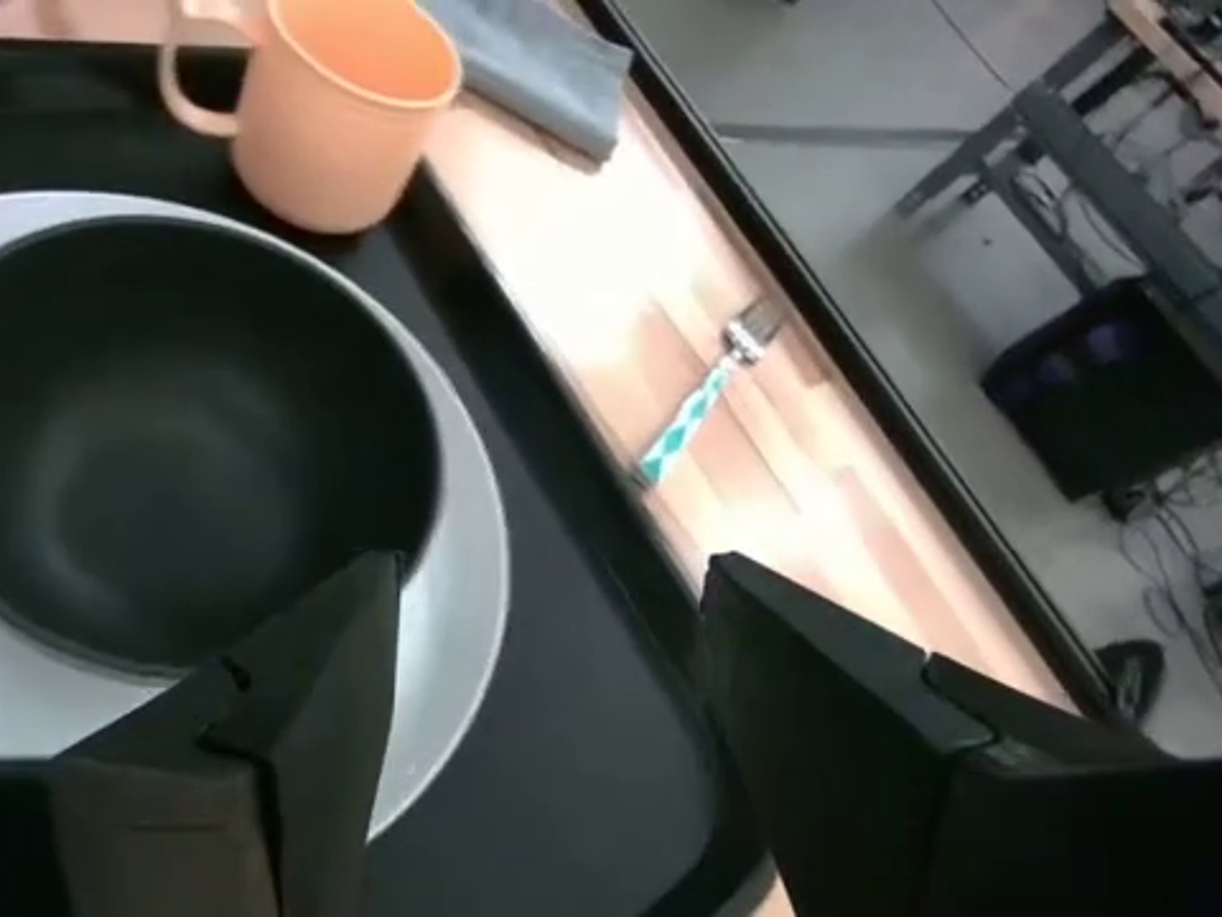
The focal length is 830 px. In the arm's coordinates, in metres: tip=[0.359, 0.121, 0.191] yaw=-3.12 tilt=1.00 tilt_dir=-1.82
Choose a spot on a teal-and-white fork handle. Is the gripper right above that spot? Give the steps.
Teal-and-white fork handle: at (681, 431)
Going straight down, the gripper lands at: (275, 834)
Gap right in the picture ≈ 0.189 m
Gap up in the picture ≈ 0.217 m
Picture right, in the arm's axes = (cos(yaw), sin(yaw)) = (cos(-3.12), sin(-3.12)) = (-1.000, -0.022)
Picture up, in the arm's axes = (-sin(yaw), cos(yaw)) = (0.022, -1.000)
Move = gap right * picture right + gap up * picture up = 0.189 * (-1.000, -0.022) + 0.217 * (0.022, -1.000) = (-0.184, -0.221) m
New position = tip + move = (0.359, 0.121) + (-0.184, -0.221) = (0.175, -0.100) m
Distance to move = sqrt((-0.184)^2 + (-0.221)^2) = 0.288 m
Lined up (within 0.02 m)? 0.288 >= 0.02, so no
